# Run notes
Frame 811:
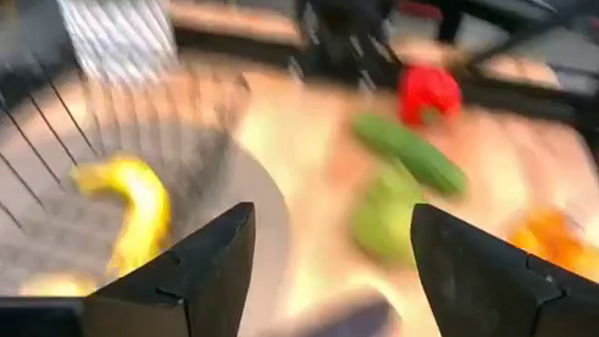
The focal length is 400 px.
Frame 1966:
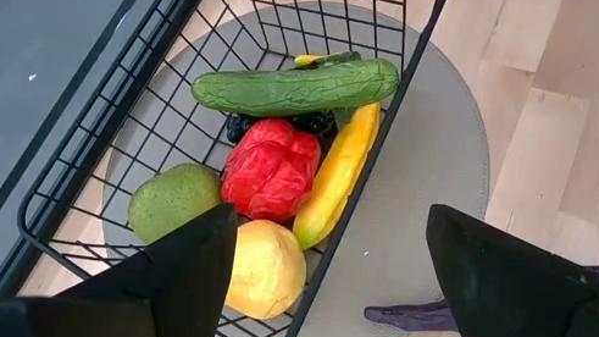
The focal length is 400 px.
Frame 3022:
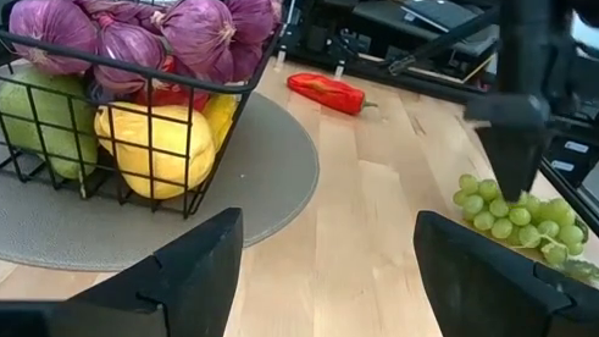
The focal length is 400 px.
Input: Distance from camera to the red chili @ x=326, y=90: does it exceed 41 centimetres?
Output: yes
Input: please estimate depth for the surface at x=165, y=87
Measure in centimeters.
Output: around 28.1 centimetres
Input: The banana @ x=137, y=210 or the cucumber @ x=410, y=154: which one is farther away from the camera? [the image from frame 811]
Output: the cucumber
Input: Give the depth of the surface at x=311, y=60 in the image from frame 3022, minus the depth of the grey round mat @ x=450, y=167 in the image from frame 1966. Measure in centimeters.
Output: 38.8 centimetres
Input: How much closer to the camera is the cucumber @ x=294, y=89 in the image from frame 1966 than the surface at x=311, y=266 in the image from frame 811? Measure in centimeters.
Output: 9.9 centimetres
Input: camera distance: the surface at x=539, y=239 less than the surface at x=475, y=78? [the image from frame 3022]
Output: yes
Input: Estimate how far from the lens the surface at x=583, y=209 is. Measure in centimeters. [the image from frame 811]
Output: around 43.9 centimetres
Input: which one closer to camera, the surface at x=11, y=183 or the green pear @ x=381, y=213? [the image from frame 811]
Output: the green pear @ x=381, y=213
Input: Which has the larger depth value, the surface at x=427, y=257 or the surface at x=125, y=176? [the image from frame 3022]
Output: the surface at x=125, y=176
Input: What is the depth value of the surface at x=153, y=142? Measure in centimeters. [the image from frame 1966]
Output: around 43.2 centimetres
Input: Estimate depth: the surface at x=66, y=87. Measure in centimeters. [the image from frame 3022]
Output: around 27.9 centimetres
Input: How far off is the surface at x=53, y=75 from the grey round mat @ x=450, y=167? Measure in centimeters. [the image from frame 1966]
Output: around 179.7 centimetres
